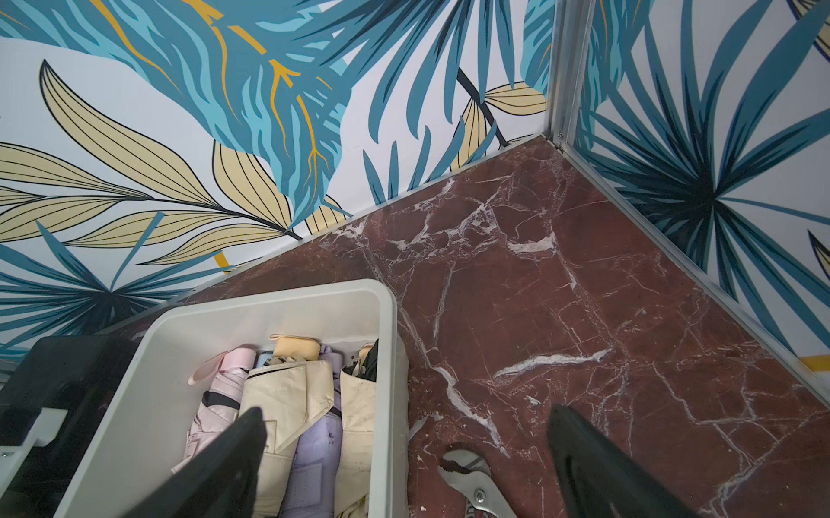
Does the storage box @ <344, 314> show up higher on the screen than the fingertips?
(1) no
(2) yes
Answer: (2) yes
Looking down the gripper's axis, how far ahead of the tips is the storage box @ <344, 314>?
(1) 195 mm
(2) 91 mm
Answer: (1) 195 mm
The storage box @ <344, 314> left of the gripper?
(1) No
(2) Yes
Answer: (2) Yes
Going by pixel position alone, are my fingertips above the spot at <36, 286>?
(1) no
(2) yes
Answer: (1) no
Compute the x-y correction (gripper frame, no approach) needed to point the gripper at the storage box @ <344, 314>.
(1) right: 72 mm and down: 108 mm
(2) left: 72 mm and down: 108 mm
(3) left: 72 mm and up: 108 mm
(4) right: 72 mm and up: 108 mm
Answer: (2) left: 72 mm and down: 108 mm
